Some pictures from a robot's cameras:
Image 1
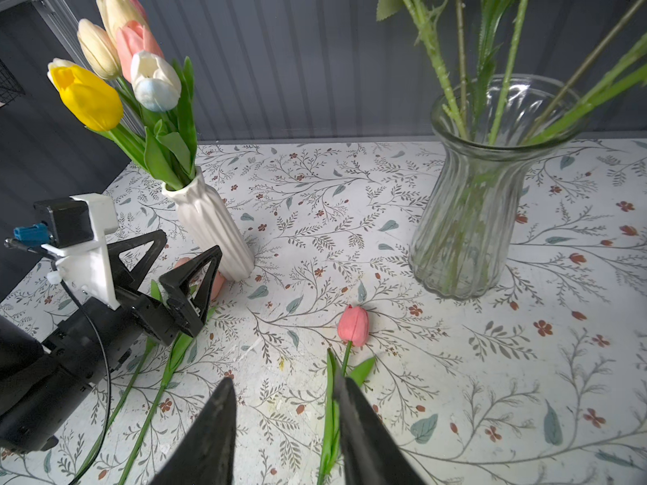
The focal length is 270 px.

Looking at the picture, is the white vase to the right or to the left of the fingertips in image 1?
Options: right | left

left

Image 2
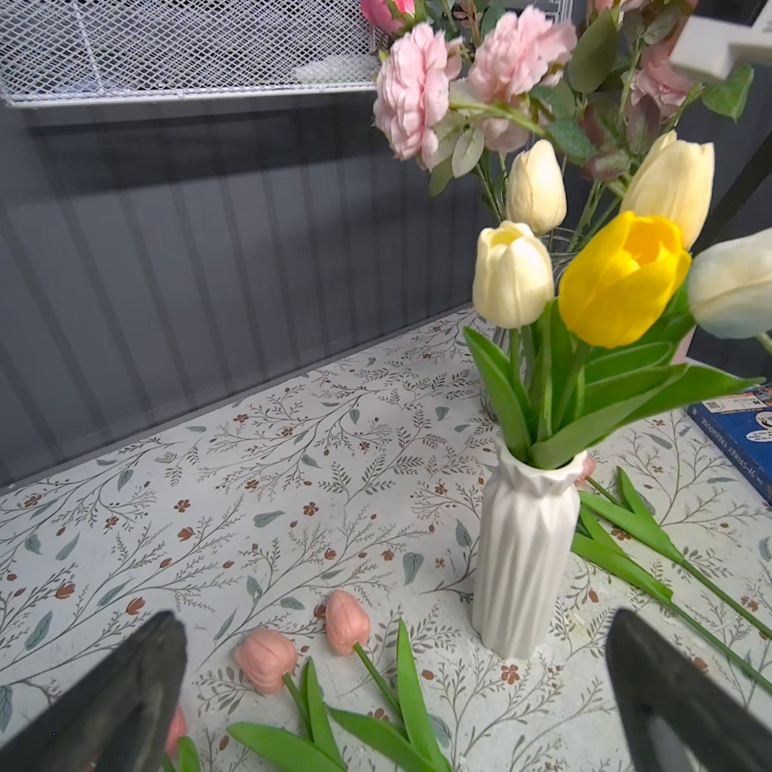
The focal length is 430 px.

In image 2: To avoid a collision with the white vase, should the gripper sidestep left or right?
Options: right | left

left

